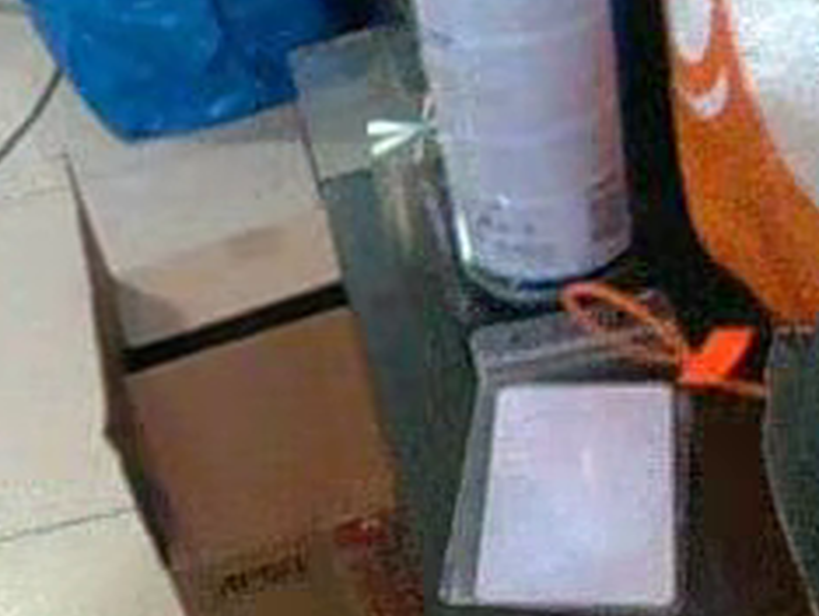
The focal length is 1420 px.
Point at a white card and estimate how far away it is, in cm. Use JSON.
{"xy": [575, 537], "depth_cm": 39.6}
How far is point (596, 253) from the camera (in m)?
0.462
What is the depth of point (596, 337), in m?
0.450
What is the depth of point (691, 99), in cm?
38.0
